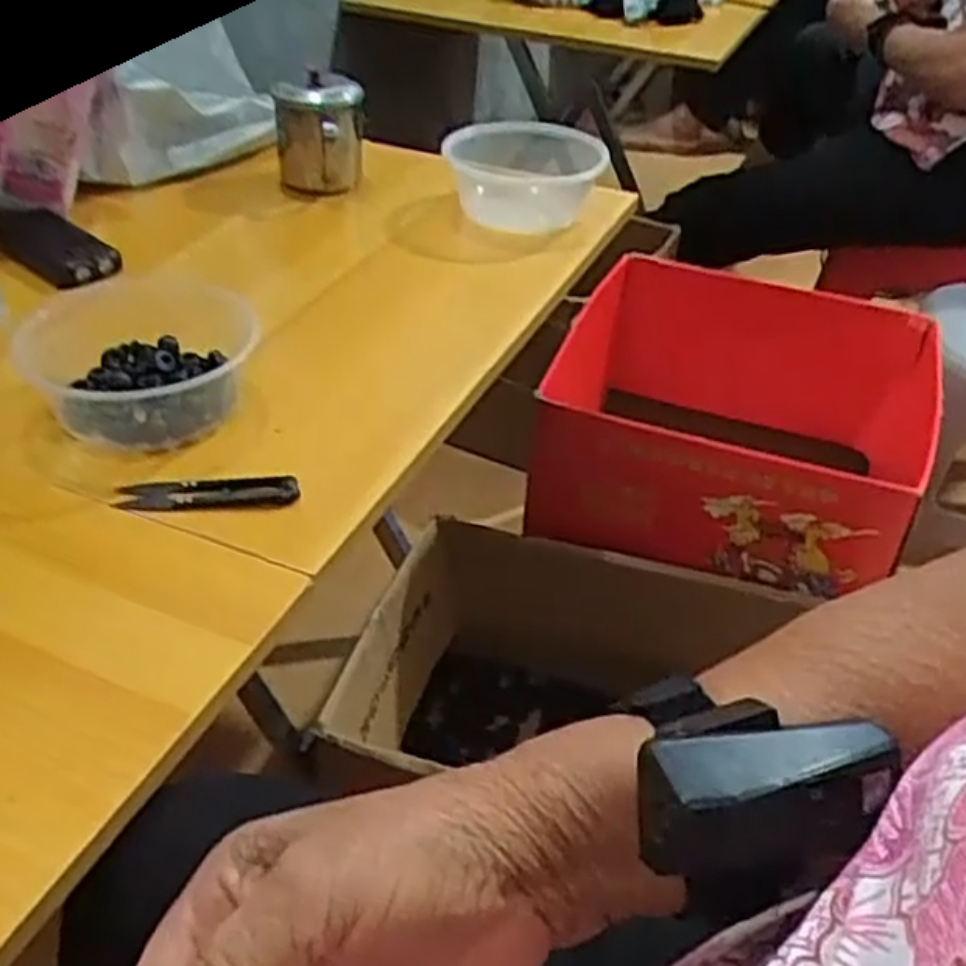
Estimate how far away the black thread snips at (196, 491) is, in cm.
56.7
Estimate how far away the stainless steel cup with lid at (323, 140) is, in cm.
88.7
